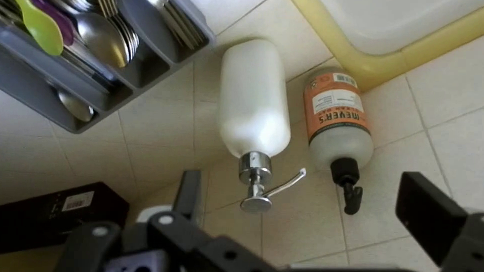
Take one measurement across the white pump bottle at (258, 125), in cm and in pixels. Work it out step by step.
True size: about 6.9 cm
Opposite edges: (220, 133), (289, 119)
Apparent size = sqrt((289 - 220)^2 + (133 - 119)^2) = 70 px
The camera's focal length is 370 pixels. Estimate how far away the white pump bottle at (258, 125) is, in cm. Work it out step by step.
Depth = focal length * true size / apparent size = 370 * 6.9 / 70 = 36.5 cm
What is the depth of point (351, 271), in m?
0.10
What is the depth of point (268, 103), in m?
0.35
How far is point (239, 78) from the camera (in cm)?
37.6
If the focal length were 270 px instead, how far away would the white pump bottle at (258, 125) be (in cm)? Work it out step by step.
Depth = focal length * true size / apparent size = 270 * 6.9 / 70 = 26.6 cm
